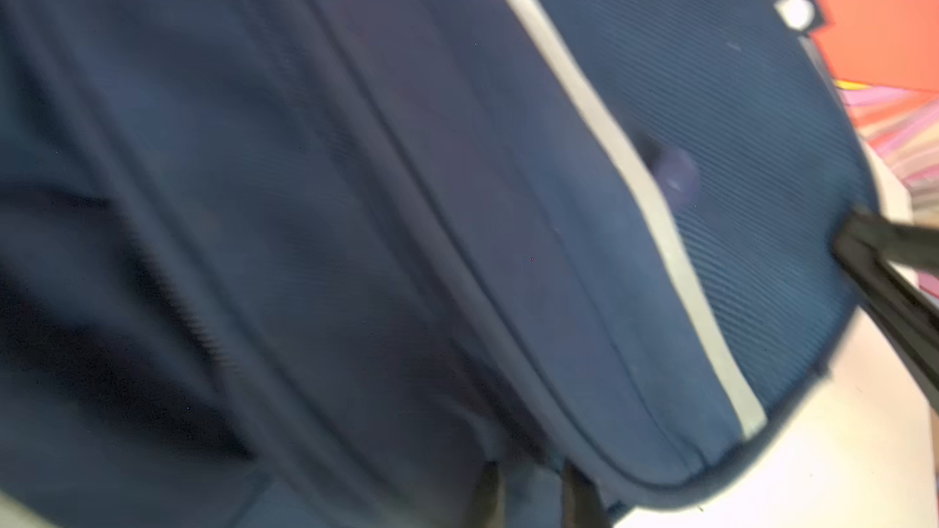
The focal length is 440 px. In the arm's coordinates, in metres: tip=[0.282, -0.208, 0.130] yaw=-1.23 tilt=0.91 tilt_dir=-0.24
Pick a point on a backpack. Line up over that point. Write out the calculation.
Backpack: at (234, 74)
Going straight down, the gripper lands at: (514, 490)
Error right in the picture ≈ -0.062 m
Error up in the picture ≈ 0.070 m
Picture right, in the arm's axes = (cos(yaw), sin(yaw)) = (cos(-1.23), sin(-1.23)) = (0.334, -0.942)
Picture up, in the arm's axes = (-sin(yaw), cos(yaw)) = (0.942, 0.334)
Move = error right × picture right + error up × picture up = -0.062 × (0.334, -0.942) + 0.070 × (0.942, 0.334) = (0.045, 0.082) m
Goal = tip + move = (0.282, -0.208) + (0.045, 0.082) = (0.327, -0.126) m
Length of the move = √(0.045² + 0.082²) = 0.094 m
Lined up before moving (within 0.02 m)? 0.094 ≥ 0.02, so no
